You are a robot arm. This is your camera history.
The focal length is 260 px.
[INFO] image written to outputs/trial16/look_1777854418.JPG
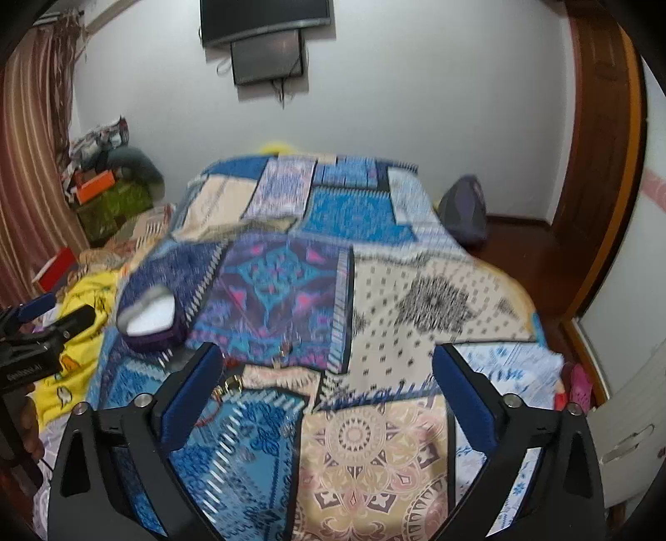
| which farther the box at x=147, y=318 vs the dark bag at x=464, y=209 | The dark bag |
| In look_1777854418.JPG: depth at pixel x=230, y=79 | 1.091 meters |
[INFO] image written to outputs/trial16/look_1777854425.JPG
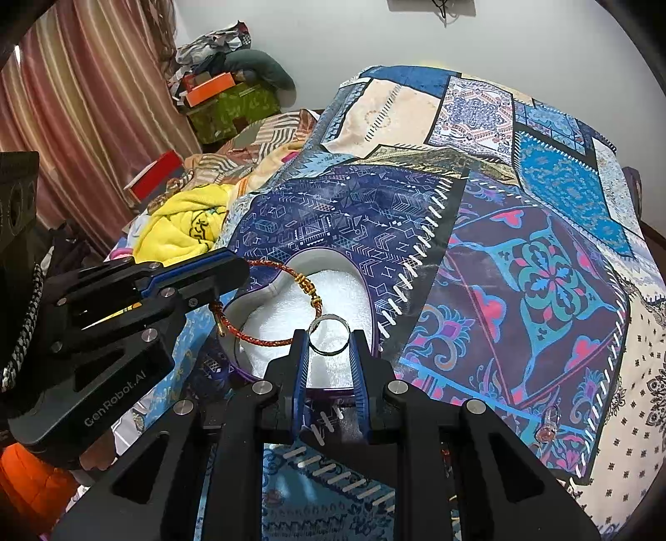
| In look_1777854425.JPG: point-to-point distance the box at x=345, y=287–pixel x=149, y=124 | 1.802 meters |
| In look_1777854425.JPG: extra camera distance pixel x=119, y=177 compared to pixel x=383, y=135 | 0.734 meters |
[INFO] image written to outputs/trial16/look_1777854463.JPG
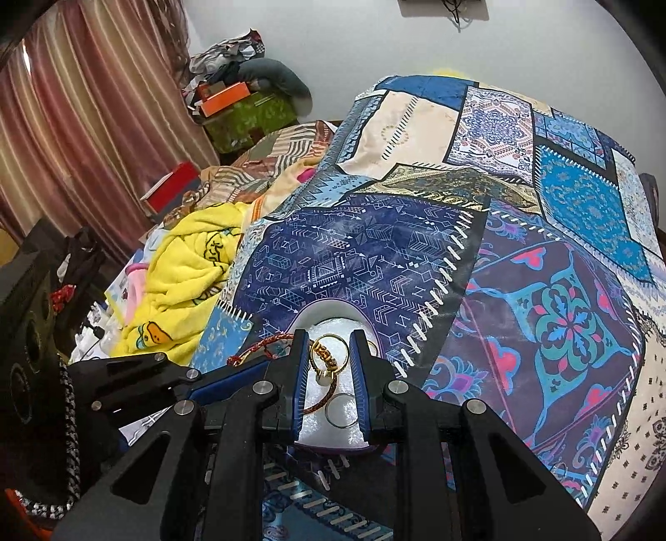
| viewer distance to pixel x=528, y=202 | 0.225 meters |
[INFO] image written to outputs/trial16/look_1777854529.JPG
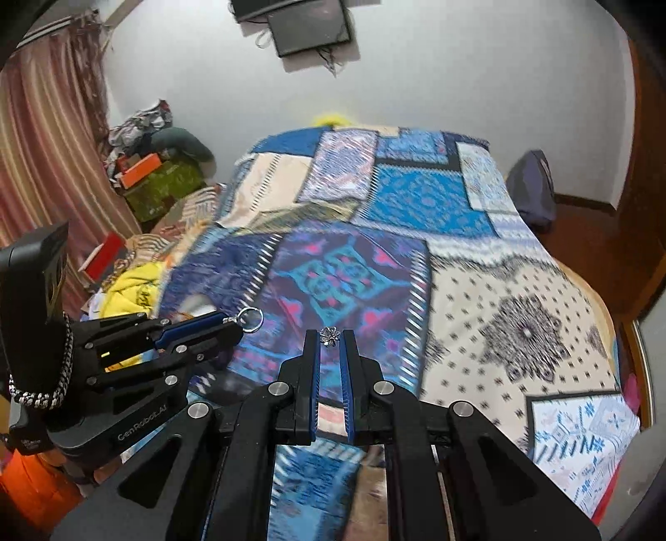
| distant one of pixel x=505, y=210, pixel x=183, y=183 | Pixel x=183, y=183 |
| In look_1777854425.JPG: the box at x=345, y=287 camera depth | 0.164 meters |
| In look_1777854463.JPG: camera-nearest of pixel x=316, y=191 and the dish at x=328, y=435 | The dish at x=328, y=435 |
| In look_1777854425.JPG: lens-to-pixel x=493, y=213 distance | 0.176 meters |
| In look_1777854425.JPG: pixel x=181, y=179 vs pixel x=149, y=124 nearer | Pixel x=181, y=179 |
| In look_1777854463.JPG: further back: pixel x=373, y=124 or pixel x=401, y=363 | Pixel x=373, y=124 |
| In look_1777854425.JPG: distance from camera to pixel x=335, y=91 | 1.237 meters |
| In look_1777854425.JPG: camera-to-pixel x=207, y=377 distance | 0.173 meters |
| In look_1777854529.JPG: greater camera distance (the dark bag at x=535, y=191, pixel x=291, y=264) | The dark bag at x=535, y=191 |
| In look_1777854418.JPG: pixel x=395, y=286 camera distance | 0.335 meters |
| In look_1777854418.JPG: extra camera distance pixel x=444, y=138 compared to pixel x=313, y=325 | 0.959 meters |
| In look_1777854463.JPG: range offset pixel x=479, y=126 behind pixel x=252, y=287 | 0.147 meters |
